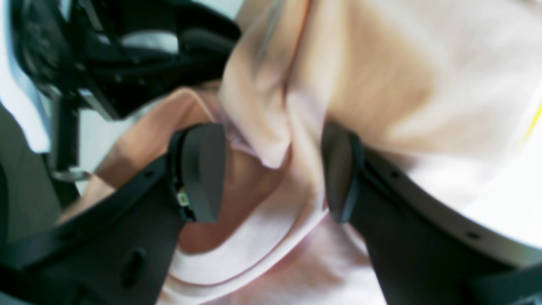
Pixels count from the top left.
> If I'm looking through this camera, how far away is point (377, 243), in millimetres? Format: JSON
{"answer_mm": 75}
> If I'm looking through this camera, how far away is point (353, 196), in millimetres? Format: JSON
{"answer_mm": 84}
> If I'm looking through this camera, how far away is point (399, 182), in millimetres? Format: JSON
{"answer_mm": 70}
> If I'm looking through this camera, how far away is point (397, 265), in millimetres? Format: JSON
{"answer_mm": 67}
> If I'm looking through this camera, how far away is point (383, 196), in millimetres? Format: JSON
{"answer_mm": 70}
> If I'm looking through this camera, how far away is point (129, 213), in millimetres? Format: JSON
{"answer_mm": 62}
